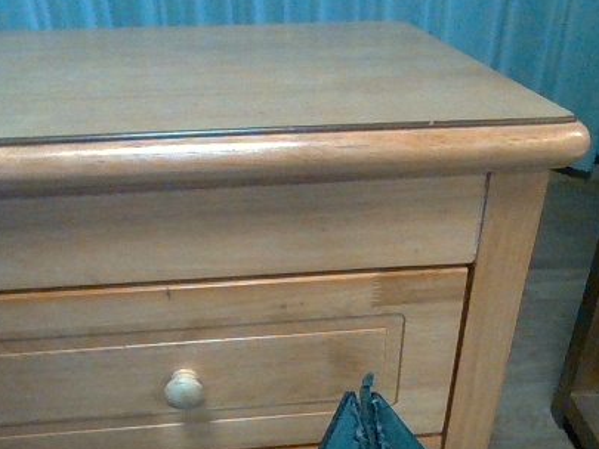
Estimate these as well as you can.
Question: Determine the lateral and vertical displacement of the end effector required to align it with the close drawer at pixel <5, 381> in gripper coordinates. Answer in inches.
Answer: 7.8 left, then 7.0 down

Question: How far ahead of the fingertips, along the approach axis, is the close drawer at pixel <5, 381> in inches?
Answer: 8.4

